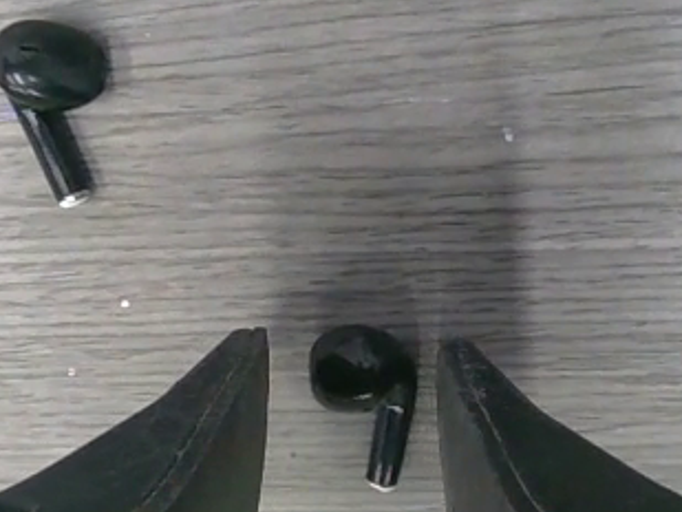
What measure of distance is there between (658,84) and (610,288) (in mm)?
34

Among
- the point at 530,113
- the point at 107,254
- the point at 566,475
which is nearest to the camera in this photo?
the point at 566,475

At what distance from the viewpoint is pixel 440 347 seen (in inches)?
5.62

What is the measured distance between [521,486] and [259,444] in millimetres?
67

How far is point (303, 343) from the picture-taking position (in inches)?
6.16

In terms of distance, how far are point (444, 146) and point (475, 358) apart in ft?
0.116

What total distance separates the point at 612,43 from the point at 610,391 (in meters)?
0.058

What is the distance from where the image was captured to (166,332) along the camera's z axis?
0.530ft

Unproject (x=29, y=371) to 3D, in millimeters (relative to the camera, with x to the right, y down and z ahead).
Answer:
(-61, 23, 169)

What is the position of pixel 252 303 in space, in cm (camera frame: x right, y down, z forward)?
(-1.6, 0.9, 15.7)

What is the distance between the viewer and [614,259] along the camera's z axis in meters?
0.142

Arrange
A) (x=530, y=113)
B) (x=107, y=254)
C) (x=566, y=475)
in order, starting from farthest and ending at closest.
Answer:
(x=107, y=254)
(x=530, y=113)
(x=566, y=475)

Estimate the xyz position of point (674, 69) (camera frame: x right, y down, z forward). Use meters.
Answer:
(0.052, -0.029, 0.134)

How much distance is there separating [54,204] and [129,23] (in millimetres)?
36

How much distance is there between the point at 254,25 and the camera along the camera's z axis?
14.5 centimetres

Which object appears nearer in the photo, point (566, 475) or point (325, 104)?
point (566, 475)

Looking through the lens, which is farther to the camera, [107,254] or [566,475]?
[107,254]

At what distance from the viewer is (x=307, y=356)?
0.157m

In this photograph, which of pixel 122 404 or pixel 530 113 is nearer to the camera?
pixel 530 113

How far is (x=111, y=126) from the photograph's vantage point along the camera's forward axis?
15.5 centimetres

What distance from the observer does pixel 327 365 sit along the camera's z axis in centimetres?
15.0

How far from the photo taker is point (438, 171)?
14.5cm

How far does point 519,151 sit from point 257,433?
0.062 metres
